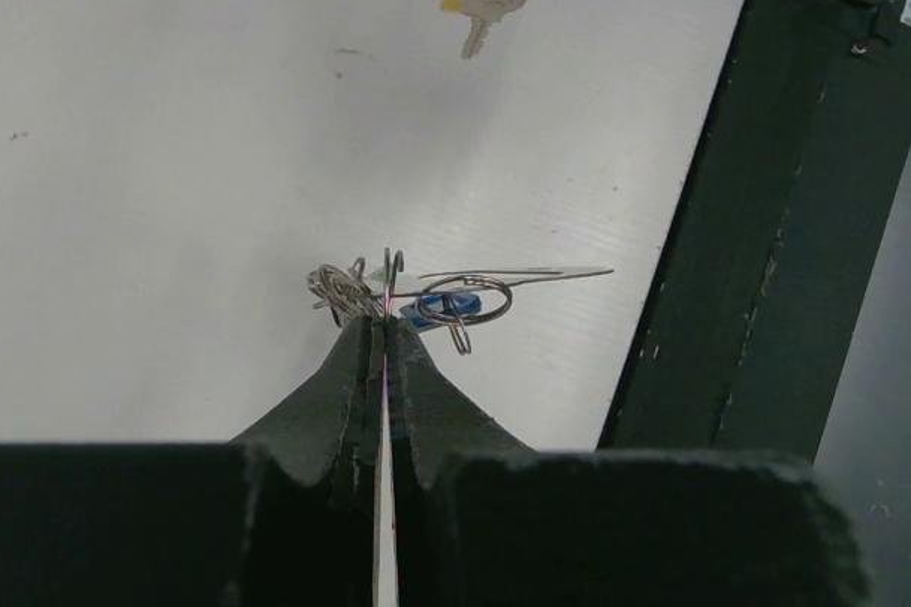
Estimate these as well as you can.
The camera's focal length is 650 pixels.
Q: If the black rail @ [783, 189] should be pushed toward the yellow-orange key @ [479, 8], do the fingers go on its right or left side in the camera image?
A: right
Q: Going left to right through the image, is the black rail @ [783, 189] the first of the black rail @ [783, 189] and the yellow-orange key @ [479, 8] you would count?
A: no
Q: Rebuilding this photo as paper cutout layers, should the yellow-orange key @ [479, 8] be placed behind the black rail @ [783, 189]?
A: no
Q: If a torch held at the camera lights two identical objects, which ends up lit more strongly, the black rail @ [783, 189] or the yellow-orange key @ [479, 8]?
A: the yellow-orange key
